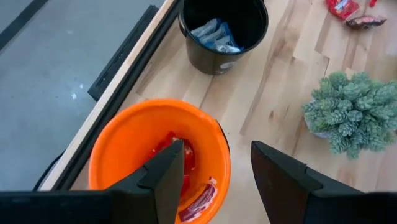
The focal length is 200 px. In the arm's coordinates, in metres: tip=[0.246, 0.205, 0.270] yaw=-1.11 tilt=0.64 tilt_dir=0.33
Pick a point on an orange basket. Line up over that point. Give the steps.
Orange basket: at (123, 143)
Spot straight below the gripper: (193, 164)
Offset right in the picture: about -0.100 m
Offset up in the picture: about 0.025 m
Picture right, in the arm's axes = (cos(yaw), sin(yaw)) = (cos(-1.11), sin(-1.11)) = (0.445, -0.896)
Picture up, in the arm's axes = (-sin(yaw), cos(yaw)) = (0.896, 0.445)
Move = offset right * picture right + offset up * picture up = -0.100 * (0.445, -0.896) + 0.025 * (0.896, 0.445) = (-0.022, 0.101) m
Target = tip + move = (0.246, 0.205) + (-0.022, 0.101) = (0.224, 0.306) m
Length of the move = sqrt((-0.022)^2 + 0.101^2) = 0.103 m
Lined up before the move (within 0.02 m)? 0.103 >= 0.02, so no
